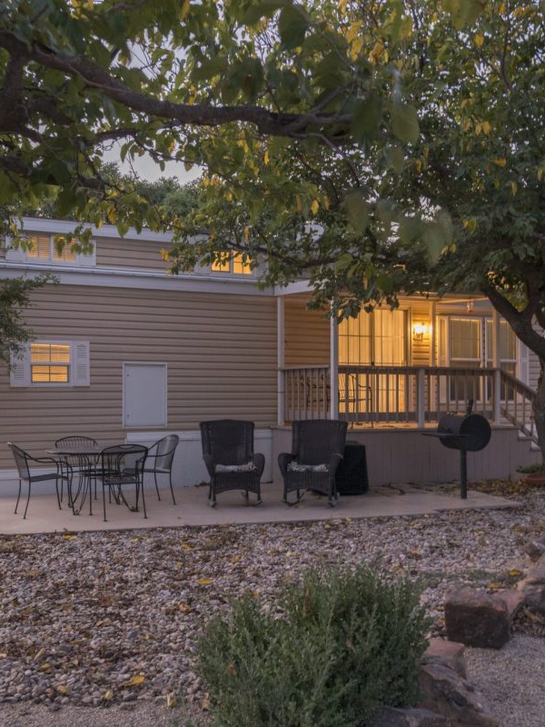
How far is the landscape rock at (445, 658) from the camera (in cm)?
372.5
